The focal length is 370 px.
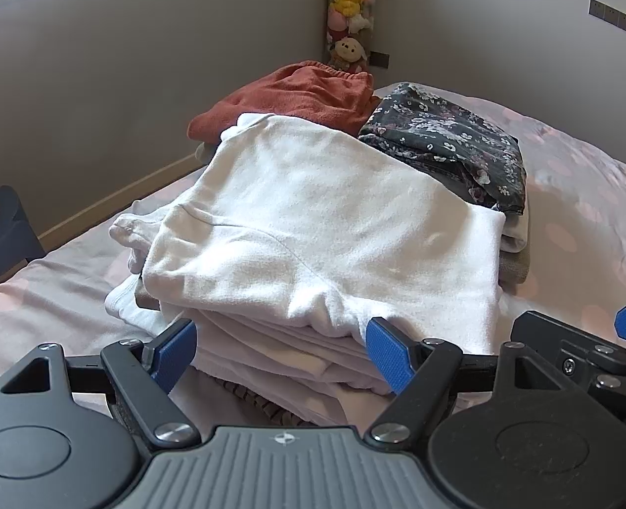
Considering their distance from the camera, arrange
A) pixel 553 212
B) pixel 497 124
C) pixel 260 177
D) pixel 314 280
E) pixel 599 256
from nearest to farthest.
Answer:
pixel 314 280 → pixel 260 177 → pixel 599 256 → pixel 553 212 → pixel 497 124

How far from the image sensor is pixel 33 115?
88.7 centimetres

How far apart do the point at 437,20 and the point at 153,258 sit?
2.04 m

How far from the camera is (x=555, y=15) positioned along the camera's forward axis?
1244 millimetres

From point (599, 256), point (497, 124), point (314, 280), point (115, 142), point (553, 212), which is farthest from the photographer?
point (115, 142)

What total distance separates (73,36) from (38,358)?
1295 mm

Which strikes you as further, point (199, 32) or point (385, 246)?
point (199, 32)

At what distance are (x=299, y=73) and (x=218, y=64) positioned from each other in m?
1.03

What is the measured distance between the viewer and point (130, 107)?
1.20m

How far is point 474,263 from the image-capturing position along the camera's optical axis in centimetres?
29.4

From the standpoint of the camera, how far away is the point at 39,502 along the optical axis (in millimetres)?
35

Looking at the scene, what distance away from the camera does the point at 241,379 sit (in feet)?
0.90

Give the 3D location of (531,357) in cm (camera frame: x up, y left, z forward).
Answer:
(-3.0, -6.3, 8.9)

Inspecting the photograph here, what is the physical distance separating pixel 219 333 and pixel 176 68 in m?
1.39

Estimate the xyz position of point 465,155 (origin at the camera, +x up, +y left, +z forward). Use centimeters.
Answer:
(12.0, -19.2, 41.9)

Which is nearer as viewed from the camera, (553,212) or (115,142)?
(553,212)

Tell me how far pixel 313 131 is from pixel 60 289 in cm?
38.0

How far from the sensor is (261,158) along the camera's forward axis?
0.36 meters

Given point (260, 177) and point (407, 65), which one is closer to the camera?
point (260, 177)

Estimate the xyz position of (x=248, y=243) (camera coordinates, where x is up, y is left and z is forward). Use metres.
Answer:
(0.008, 0.050, 0.283)

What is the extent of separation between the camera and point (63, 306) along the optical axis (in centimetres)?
37.6

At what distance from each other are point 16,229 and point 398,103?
0.74 metres

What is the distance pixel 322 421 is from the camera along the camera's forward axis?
257 millimetres
